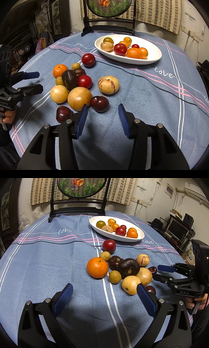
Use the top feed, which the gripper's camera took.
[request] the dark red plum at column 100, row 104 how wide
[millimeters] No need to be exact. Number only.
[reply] 32
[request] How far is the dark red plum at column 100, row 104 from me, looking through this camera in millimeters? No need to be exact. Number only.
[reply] 122
